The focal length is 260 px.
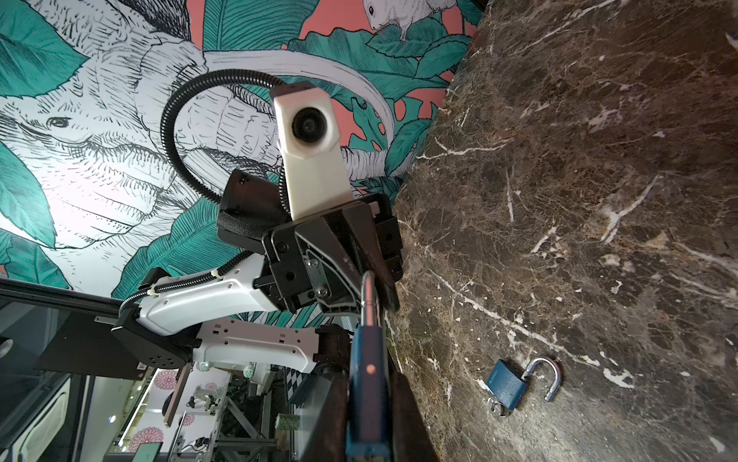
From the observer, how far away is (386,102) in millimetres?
656

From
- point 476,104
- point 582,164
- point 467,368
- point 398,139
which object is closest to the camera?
point 582,164

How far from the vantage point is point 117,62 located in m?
0.498

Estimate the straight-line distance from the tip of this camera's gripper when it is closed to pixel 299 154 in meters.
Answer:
0.130

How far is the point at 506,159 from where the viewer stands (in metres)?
0.408

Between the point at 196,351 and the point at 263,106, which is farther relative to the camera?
the point at 263,106

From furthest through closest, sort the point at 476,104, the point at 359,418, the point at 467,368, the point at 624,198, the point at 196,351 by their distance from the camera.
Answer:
the point at 476,104 > the point at 196,351 > the point at 467,368 > the point at 624,198 > the point at 359,418

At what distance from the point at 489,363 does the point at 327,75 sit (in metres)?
0.624

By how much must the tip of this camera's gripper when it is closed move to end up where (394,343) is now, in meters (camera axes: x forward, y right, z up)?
(0.428, 0.059, -0.147)

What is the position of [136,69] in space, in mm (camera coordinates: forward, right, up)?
(510, -453, 314)

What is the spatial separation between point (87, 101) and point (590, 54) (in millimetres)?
857

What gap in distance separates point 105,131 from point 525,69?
81.0 centimetres

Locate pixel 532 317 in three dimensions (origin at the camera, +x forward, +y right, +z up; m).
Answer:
(0.304, 0.196, -0.086)

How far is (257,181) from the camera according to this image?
0.811ft

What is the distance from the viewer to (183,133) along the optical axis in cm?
56.9

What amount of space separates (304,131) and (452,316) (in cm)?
35.3

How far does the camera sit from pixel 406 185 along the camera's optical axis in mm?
670

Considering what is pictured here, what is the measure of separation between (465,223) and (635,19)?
11.66 inches

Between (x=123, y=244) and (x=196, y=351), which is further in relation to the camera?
(x=123, y=244)

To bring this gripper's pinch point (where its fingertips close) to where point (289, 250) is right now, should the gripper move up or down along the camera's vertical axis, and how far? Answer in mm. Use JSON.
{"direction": "up", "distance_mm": 43}

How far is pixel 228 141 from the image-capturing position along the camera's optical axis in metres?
0.596

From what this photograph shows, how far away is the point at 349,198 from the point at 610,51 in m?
0.383

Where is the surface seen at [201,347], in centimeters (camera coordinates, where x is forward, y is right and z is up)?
(39.0, -24.8, -15.3)

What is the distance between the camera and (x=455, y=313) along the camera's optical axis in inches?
15.99

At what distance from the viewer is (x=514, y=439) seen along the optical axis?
11.15 inches

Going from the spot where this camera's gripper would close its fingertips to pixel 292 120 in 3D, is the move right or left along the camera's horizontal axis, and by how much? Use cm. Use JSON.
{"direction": "left", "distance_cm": 4.3}

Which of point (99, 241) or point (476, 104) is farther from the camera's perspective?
point (99, 241)
